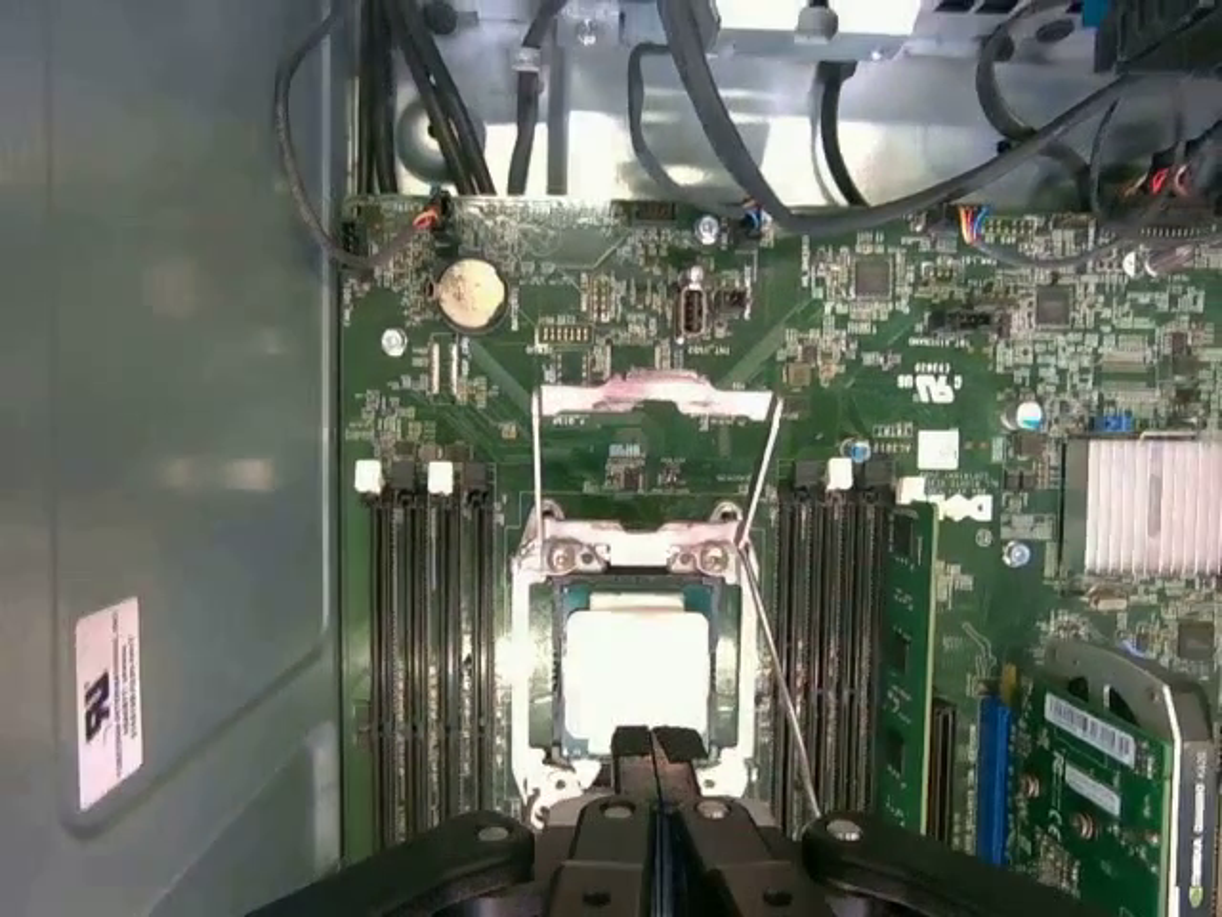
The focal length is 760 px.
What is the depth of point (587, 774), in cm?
23.6
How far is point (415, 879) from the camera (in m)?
0.09
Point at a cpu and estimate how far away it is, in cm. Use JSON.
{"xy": [634, 669], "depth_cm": 22.9}
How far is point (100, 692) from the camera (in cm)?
12.0
